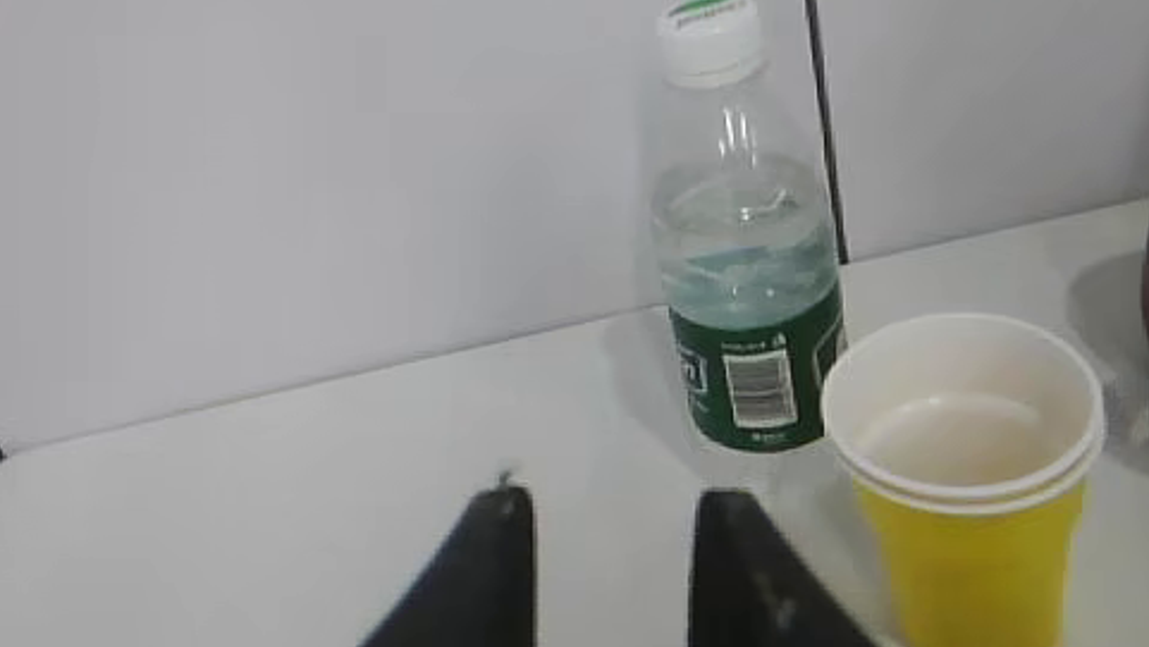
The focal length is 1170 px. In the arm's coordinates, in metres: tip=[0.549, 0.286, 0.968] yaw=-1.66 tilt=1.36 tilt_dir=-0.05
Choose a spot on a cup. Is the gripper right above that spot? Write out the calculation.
Cup: pixel (963, 421)
Going straight down, the gripper lands: below the image
Error right in the image ≈ 0.081 m
Error up in the image ≈ 0.184 m
Image right, in the arm's axes = (cos(yaw), sin(yaw)) = (cos(-1.66), sin(-1.66)) = (-0.089, -0.996)
Image up, in the arm's axes = (-sin(yaw), cos(yaw)) = (0.996, -0.089)
Move = error right × image right + error up × image up = 0.081 × (-0.089, -0.996) + 0.184 × (0.996, -0.089) = (0.176, -0.097) m
Target = tip + move = (0.549, 0.286) + (0.176, -0.097) = (0.725, 0.189) m
Length of the move = √(0.176² + (-0.097)²) = 0.201 m
Lined up (within 0.02 m)? 0.201 ≥ 0.02, so no
